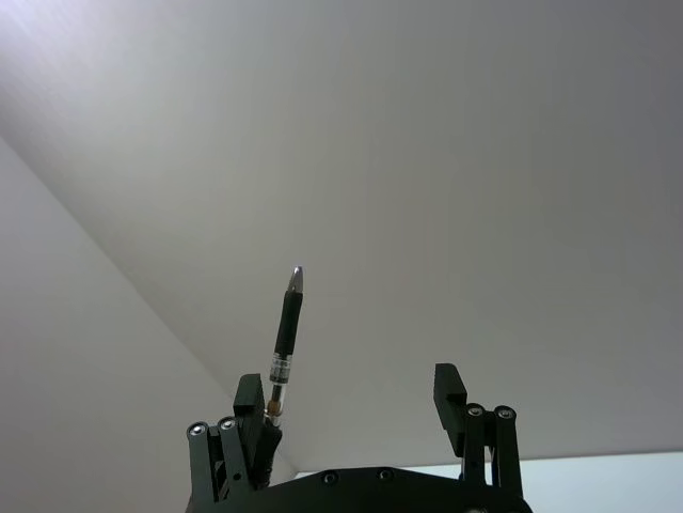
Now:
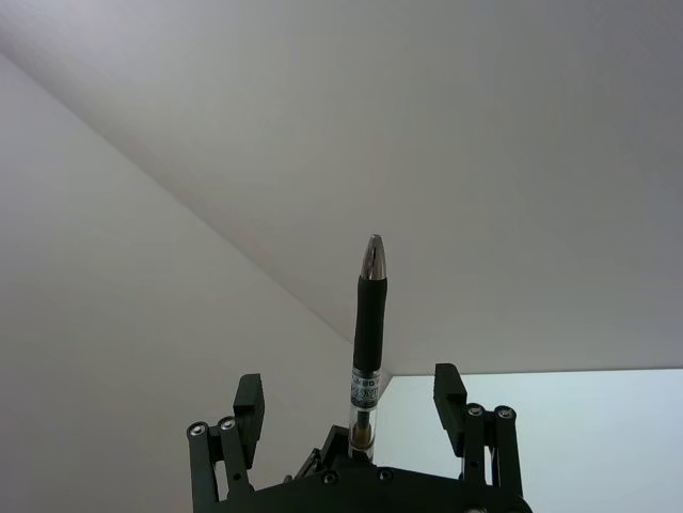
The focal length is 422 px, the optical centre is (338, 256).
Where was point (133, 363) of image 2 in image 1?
[30, 424]
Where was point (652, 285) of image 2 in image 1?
[508, 380]
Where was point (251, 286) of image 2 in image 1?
[172, 360]
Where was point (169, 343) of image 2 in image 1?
[74, 406]
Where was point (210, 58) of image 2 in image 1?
[188, 154]
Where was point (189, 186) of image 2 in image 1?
[134, 255]
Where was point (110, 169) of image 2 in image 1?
[59, 227]
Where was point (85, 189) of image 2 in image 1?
[28, 242]
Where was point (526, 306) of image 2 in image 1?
[419, 395]
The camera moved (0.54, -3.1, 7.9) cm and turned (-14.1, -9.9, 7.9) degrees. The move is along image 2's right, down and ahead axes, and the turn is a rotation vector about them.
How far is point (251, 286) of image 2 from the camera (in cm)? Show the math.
Same point in image 1: (172, 360)
Lens distortion: small
Without the rotation = (172, 360) rotated by (14.1, 9.9, -7.9) degrees = (263, 267)
Disparity in y = 267 - 286 = -19 px
Pixels from centre = 267 - 256 = 11 px
Depth = (focal length * move down - pixels from centre * move ahead) / disparity = (422 * (-3.1) - 11 * 7.9) / (-19) = (-1308.2 - 86.9) / (-19) = -1395.1 / (-19) = 73.4 cm
